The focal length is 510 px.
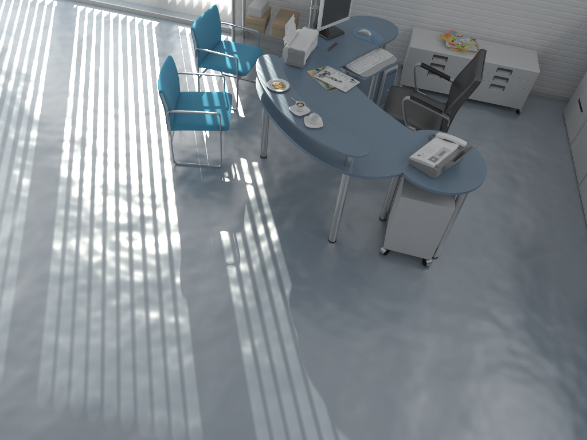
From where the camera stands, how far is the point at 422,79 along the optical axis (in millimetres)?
5109

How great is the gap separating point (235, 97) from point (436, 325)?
2.86m

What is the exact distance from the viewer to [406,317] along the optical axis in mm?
3397

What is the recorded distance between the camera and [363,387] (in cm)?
304

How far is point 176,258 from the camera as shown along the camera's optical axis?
3.56 metres

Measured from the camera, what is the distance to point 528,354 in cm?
329

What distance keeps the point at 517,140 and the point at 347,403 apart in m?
3.18

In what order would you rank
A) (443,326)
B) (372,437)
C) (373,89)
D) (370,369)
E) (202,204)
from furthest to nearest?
(373,89) > (202,204) > (443,326) > (370,369) > (372,437)

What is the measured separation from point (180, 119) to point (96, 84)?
1.42 m

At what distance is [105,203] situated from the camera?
385 centimetres

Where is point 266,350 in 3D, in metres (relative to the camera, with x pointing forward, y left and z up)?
(3.15, 0.17, -0.81)

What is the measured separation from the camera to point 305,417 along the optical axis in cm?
289

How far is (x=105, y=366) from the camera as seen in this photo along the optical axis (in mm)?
2994

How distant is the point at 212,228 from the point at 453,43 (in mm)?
2986

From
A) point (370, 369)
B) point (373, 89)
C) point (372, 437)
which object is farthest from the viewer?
point (373, 89)

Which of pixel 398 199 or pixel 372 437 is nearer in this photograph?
pixel 372 437

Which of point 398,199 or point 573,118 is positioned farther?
point 573,118

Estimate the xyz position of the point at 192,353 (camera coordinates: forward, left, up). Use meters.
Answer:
(3.09, 0.61, -0.81)

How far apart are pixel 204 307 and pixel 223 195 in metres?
1.04

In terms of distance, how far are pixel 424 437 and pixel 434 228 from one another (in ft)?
4.32

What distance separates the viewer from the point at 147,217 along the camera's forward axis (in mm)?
3792

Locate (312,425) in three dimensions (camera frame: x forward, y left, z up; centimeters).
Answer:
(287, -11, -116)

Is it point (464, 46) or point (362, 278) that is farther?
point (464, 46)
